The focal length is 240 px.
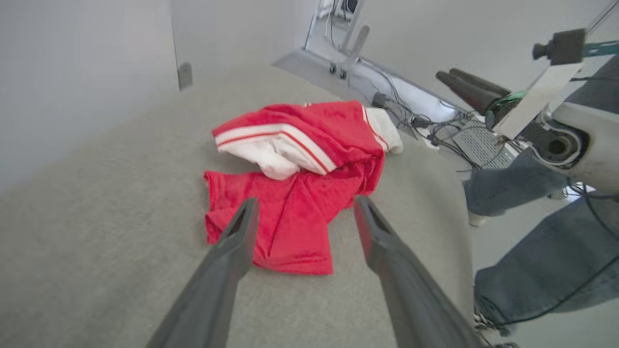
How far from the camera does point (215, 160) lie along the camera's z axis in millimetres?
287

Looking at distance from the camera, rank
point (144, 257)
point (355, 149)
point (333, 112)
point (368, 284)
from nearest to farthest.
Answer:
point (144, 257) < point (368, 284) < point (355, 149) < point (333, 112)

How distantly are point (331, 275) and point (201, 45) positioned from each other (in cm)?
70.6

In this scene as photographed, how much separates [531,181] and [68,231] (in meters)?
0.845

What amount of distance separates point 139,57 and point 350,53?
4.384 ft

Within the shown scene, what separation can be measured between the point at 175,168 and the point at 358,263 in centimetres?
22.7

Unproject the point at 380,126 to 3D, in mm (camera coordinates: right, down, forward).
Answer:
(128, -105, 429)

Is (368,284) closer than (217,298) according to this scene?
No

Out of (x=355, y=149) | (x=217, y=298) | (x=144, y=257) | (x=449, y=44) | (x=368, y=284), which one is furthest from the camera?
(x=449, y=44)

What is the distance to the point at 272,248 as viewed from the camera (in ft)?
0.747

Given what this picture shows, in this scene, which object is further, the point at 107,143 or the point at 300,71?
the point at 300,71

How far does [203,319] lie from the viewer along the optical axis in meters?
0.057

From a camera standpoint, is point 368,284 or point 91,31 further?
point 91,31

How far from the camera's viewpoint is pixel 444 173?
43.7cm

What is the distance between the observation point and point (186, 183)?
0.832 ft

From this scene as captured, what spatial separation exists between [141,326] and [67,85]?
15.41 inches

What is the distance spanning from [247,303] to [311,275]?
0.204 feet

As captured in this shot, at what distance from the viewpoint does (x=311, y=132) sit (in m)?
0.277

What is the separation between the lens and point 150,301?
17.4 centimetres

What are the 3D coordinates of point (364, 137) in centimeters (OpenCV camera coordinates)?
(7.4, -6.5, 32.3)

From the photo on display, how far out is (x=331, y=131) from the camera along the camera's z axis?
290 millimetres

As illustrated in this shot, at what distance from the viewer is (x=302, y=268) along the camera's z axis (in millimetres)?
220

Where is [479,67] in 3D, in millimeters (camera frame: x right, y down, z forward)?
(897, -616, 1217)
